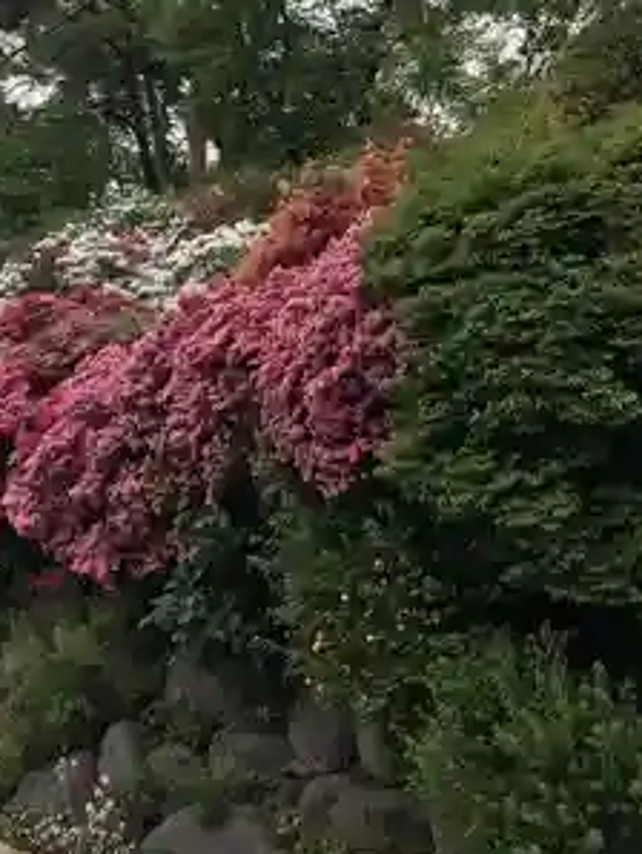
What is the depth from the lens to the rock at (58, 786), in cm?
681.6
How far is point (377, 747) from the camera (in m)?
5.598
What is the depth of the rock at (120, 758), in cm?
672.1
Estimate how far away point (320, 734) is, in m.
6.000
